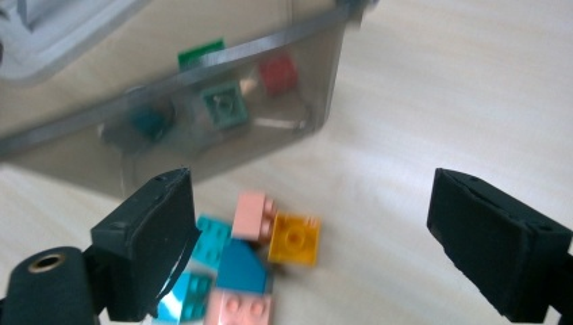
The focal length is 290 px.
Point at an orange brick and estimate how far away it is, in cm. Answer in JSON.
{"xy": [293, 239], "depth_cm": 20.4}
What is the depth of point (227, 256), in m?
0.192
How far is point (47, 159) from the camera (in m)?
0.155
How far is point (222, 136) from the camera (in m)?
0.202
